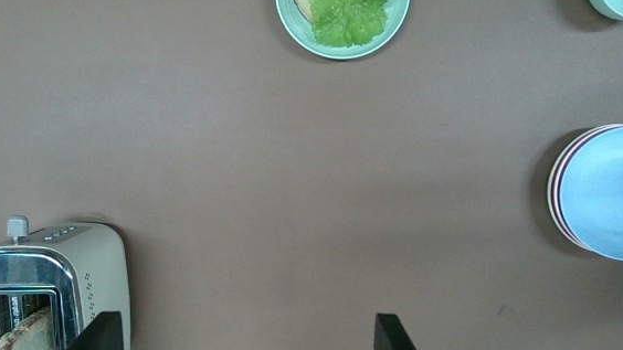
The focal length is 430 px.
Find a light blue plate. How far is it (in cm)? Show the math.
Pixel: (602, 189)
Edge pixels: (592, 138), (592, 250)
Size in pixels = 250 - 138 = 112 px
Physical size ≈ 16.7 cm
Depth = focal length · physical size / size in pixels = 430 · 16.7 / 112 = 64.1 cm
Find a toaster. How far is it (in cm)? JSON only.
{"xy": [39, 305], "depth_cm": 54.0}
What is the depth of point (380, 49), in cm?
65.5
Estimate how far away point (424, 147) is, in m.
0.667
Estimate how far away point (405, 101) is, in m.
0.661
